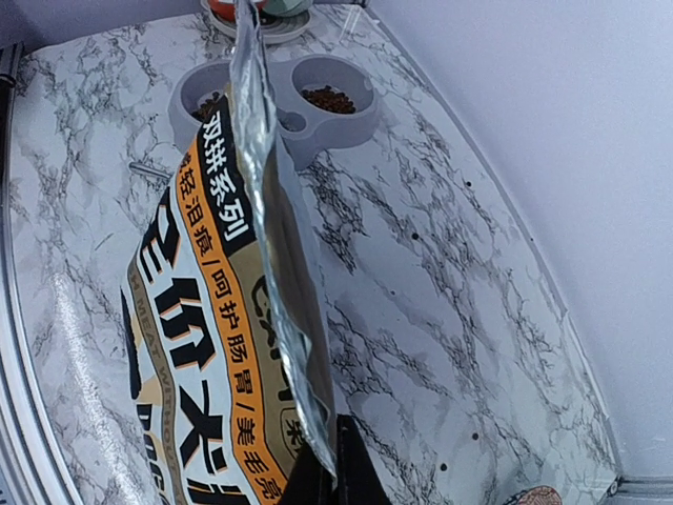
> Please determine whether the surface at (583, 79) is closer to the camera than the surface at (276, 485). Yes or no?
no
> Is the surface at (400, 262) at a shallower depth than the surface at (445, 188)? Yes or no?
yes
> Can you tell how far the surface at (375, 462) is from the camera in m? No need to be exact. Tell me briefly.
Depth: 0.35 meters.
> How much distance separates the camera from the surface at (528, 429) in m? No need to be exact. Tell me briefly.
Looks like 0.42 meters.
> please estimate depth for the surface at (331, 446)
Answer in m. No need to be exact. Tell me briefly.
Around 0.07 meters.
